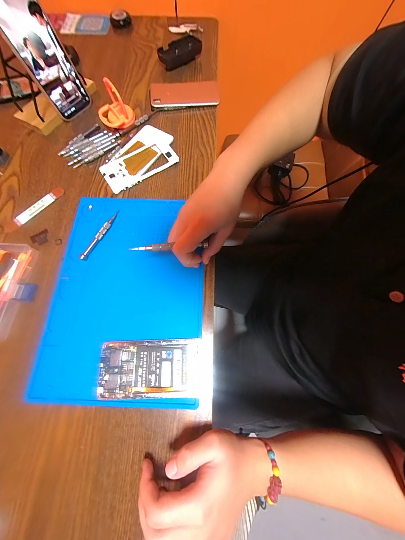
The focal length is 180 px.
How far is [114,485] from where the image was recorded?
216 mm

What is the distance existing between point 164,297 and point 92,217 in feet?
0.638

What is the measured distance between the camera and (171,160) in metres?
0.356

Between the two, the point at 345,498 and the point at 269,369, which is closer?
the point at 345,498

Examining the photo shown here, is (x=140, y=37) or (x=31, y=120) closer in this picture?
(x=31, y=120)

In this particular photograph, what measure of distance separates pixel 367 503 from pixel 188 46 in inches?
35.69

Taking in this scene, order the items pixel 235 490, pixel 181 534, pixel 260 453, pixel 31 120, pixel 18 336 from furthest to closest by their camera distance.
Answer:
pixel 31 120, pixel 18 336, pixel 260 453, pixel 235 490, pixel 181 534

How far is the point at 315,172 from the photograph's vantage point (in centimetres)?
71.4

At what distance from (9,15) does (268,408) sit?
2.811 feet

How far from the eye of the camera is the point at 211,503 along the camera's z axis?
182 mm

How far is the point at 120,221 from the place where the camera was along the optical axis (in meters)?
0.320

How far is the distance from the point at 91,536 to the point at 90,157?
0.551 m

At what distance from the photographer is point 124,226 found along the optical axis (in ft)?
1.043

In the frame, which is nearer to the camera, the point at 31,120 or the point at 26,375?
the point at 26,375

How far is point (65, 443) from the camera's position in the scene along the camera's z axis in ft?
0.755

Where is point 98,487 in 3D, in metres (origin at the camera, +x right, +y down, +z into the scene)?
(-0.123, 0.257, 0.215)

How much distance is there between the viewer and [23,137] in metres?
0.384

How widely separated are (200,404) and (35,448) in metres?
0.211

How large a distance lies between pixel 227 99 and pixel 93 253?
14.89 inches

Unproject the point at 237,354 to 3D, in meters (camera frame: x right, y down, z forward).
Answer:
(0.098, 0.234, 0.505)

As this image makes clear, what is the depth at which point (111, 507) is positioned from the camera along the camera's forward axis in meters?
0.211

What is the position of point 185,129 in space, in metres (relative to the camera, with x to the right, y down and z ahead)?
(-0.035, -0.300, 0.389)

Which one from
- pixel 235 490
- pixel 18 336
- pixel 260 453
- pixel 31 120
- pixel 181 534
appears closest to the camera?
pixel 181 534
